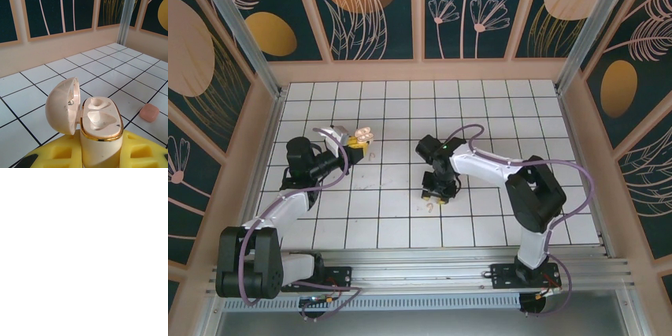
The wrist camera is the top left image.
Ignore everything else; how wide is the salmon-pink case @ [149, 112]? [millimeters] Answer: 45
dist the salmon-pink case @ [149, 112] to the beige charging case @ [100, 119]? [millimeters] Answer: 337
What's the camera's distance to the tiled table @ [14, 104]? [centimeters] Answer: 37.8
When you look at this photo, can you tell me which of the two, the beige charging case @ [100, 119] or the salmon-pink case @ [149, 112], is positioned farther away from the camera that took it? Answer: salmon-pink case
